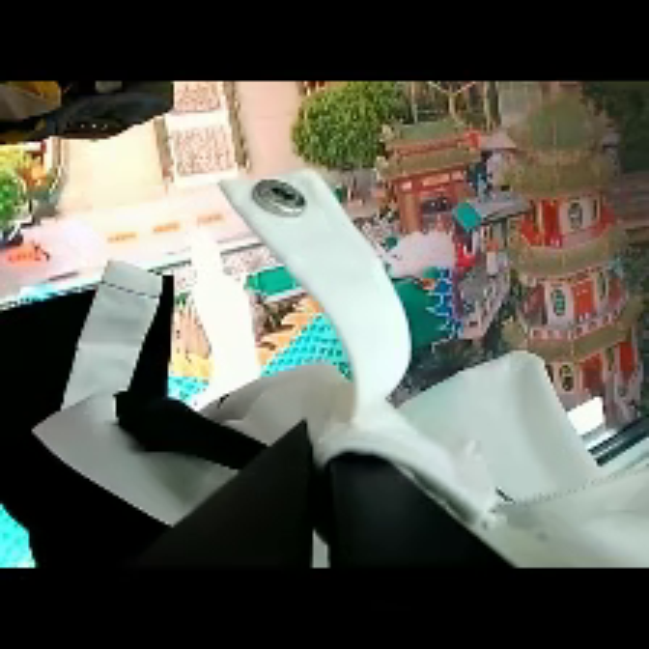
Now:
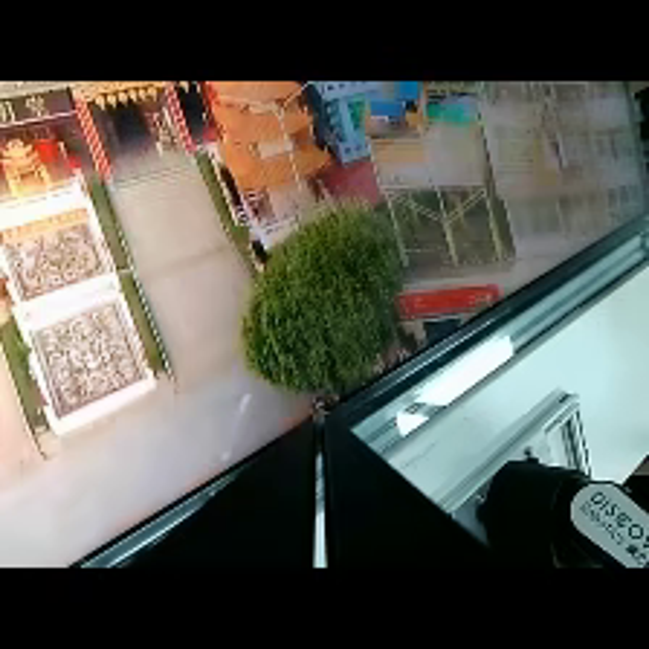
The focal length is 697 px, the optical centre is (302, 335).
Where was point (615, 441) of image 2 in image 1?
out of view
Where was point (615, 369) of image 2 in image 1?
out of view
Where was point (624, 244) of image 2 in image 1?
out of view
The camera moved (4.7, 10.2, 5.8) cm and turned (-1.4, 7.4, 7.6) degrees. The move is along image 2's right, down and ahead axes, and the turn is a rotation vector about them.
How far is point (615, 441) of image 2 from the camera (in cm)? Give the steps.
Same point in image 1: out of view, so can't triangulate
Estimated depth ≈ 93.1 cm
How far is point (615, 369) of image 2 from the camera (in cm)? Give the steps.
Same point in image 1: out of view, so can't triangulate
Estimated depth ≈ 92.9 cm
